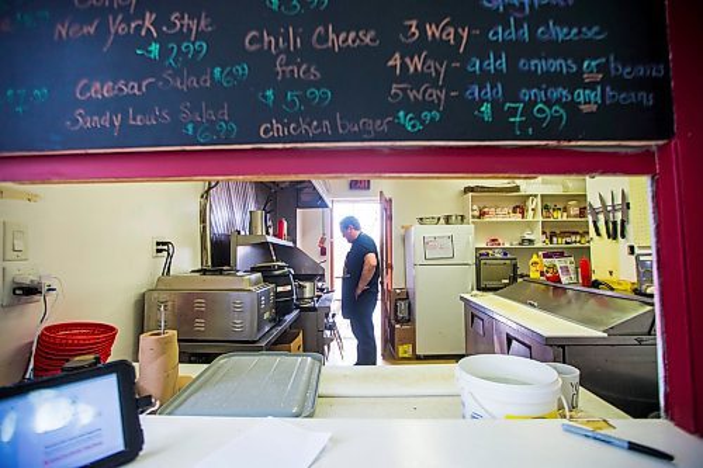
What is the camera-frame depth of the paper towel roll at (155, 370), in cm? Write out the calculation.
Opposite edges: (165, 330), (162, 403)
Physical span across the view ≈ 18.0 cm
Apparent span = √((165 - 162)² + (403 - 330)²) = 73 px
Focal length ≈ 370 px
Depth = focal length · physical span / apparent span = 370 · 18.0 / 73 = 91.2 cm
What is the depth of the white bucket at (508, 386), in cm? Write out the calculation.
Opposite edges: (458, 386), (561, 386)
Physical span across the view ≈ 20.7 cm
Apparent span = 561 - 458 = 103 px
Depth = focal length · physical span / apparent span = 370 · 20.7 / 103 = 74.4 cm
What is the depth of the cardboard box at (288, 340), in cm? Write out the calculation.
Opposite edges: (268, 349), (303, 349)
Physical span across the view ≈ 26.0 cm
Apparent span = 303 - 268 = 35 px
Depth = focal length · physical span / apparent span = 370 · 26.0 / 35 = 274.9 cm
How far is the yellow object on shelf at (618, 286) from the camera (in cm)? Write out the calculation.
Opposite edges: (597, 280), (636, 286)
Physical span across the view ≈ 29.3 cm
Apparent span = √((636 - 597)² + (286 - 280)²) = 39 px
Depth = focal length · physical span / apparent span = 370 · 29.3 / 39 = 278.0 cm
